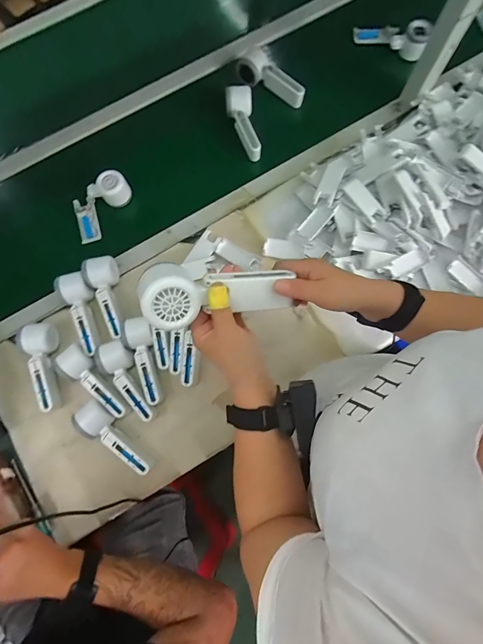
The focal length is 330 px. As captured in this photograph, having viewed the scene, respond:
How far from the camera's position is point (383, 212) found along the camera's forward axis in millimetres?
643

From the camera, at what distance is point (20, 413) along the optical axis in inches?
25.29

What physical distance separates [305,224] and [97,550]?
0.755m

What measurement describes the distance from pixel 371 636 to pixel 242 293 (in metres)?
0.275

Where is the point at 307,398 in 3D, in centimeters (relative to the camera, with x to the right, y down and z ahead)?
(7.2, 8.3, 36.1)

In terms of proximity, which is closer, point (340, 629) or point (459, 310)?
point (340, 629)

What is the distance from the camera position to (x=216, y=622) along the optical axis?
47.6 centimetres

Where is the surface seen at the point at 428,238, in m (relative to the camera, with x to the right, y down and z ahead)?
(0.363, -0.161, 0.645)

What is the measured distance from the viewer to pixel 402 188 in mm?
609

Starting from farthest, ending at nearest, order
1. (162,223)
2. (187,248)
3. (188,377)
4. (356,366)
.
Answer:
(162,223) → (187,248) → (188,377) → (356,366)

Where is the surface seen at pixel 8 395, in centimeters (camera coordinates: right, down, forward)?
(-45.4, 14.3, 64.7)

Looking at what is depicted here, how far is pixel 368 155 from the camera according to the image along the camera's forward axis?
66.4 cm

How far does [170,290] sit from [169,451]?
420 mm

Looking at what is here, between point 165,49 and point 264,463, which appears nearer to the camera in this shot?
point 264,463

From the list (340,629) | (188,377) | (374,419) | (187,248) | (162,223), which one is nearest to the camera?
(340,629)

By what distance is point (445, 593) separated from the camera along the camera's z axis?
166 millimetres

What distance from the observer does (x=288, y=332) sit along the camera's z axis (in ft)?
2.064

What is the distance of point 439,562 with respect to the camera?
0.576ft

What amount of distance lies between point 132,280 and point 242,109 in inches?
17.23

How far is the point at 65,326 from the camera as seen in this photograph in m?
0.662

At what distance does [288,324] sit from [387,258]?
0.744 feet

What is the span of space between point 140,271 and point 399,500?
0.611 m

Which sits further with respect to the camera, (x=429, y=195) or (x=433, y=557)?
(x=429, y=195)
